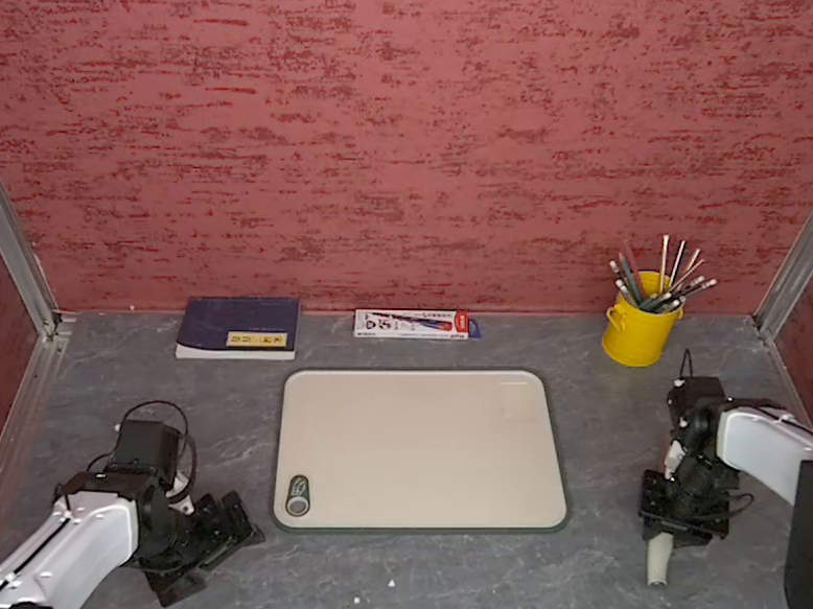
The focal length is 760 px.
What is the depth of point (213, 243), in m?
1.16
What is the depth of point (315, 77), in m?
0.95
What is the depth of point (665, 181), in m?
1.07
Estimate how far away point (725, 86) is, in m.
0.96
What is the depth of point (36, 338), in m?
1.26
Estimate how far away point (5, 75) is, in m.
0.96
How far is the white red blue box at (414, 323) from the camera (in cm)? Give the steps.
Edge pixels: (349, 323), (480, 323)
Actual size ≈ 21.1 cm
Apparent size = 480 − 349 = 131 px
Depth = focal length × actual size ÷ apparent size = 760 × 21.1 ÷ 131 = 122.4 cm
